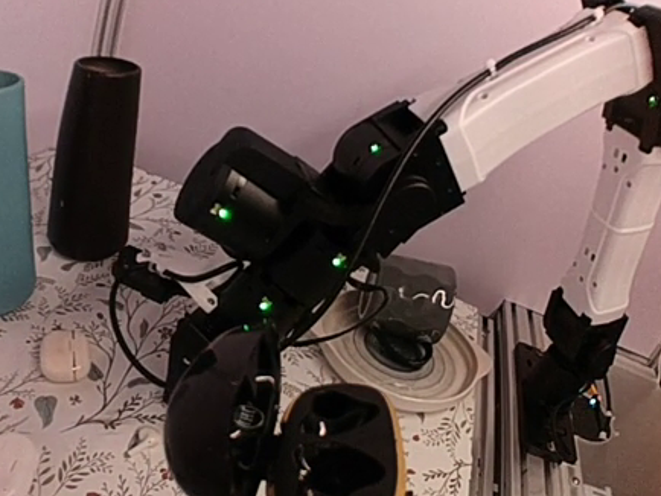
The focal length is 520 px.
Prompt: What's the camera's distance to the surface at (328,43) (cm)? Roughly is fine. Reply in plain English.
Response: The surface at (328,43) lies at roughly 68 centimeters from the camera.

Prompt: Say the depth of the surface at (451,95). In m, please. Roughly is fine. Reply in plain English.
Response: In this image, the depth of the surface at (451,95) is roughly 0.32 meters.

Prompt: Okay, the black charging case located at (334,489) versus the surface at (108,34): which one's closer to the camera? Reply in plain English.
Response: Of the two, the black charging case located at (334,489) and the surface at (108,34), the one nearest the camera is the black charging case located at (334,489).

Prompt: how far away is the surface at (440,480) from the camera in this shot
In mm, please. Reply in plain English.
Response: Seen from the camera, the surface at (440,480) lies at a depth of 425 millimeters.

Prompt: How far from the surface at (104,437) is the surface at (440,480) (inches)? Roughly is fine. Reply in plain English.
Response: A straight line from the surface at (440,480) to the surface at (104,437) would be 11 inches long.

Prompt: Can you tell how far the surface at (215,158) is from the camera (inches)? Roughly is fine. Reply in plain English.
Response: Seen from the camera, the surface at (215,158) lies at a depth of 12 inches.

